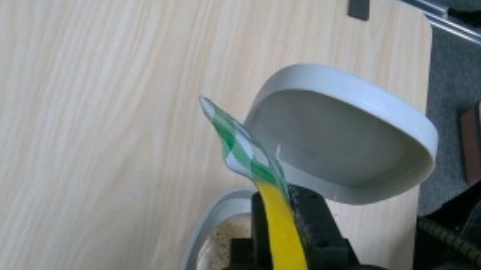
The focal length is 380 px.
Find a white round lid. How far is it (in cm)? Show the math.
Location: (352, 141)
Edge pixels: (257, 96), (422, 178)
Size in the image = √((422 - 257)² + (178 - 96)²) = 184 px
Actual size ≈ 7.3 cm
Distance = focal length · actual size / size in the image = 380 · 7.3 / 184 = 15.1 cm
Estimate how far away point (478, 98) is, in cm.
125.7
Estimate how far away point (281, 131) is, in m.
0.17
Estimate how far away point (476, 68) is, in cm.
128.1
